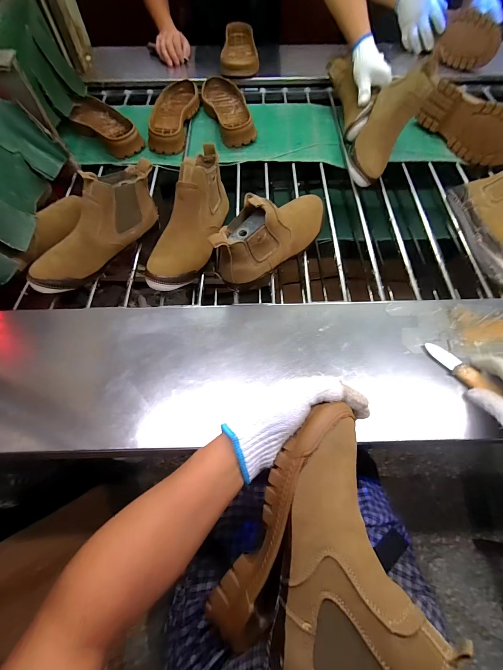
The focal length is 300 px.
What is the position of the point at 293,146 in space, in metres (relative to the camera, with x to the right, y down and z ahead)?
(0.112, -0.503, 0.793)

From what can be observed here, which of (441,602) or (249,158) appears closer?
(249,158)

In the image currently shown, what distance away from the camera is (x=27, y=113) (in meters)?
0.59

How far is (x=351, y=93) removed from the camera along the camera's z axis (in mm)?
773

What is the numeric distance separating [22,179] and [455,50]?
125.4 cm

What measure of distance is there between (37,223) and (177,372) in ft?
1.36

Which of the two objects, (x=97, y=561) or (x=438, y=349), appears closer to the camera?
(x=97, y=561)

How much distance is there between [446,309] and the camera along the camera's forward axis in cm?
52.0

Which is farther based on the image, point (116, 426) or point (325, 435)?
point (116, 426)

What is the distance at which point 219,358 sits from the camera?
1.567 ft

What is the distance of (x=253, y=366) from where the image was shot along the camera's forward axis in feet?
1.54

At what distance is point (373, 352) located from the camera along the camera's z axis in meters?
0.48

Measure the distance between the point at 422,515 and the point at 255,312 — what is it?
37.70 inches

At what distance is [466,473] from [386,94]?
116.4cm

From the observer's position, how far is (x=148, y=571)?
0.27 metres

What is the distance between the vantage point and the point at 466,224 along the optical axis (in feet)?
2.07

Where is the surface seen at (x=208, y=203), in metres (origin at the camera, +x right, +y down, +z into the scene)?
(-0.084, -0.257, 0.578)

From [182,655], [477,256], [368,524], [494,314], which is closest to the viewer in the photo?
[182,655]

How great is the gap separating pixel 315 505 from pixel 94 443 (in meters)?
0.30

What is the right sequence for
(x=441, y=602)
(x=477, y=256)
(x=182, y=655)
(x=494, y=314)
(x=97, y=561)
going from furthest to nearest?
1. (x=441, y=602)
2. (x=477, y=256)
3. (x=494, y=314)
4. (x=182, y=655)
5. (x=97, y=561)

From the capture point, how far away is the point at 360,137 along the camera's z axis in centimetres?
71.3

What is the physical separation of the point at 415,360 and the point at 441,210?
412mm

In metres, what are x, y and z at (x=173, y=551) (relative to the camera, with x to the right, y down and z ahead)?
(-0.074, 0.206, 0.282)
